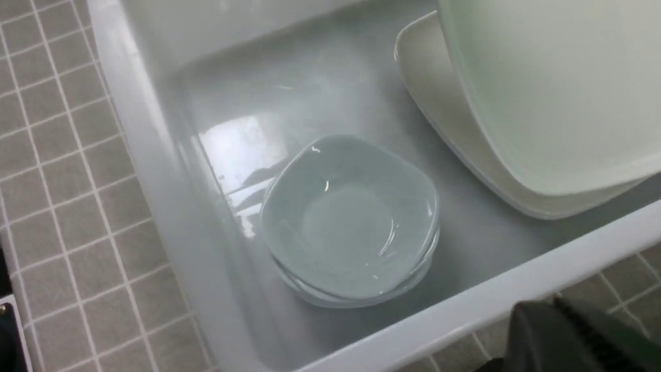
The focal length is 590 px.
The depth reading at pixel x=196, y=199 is 14.6 in.
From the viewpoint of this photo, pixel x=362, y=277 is 17.3 in away.
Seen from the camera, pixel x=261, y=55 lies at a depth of 23.0 in.
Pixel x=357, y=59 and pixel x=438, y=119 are 4.6 in apart.
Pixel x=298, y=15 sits 23.2 in from the camera.
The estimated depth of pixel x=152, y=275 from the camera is 19.2 in.
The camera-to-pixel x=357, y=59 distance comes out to 22.7 in.
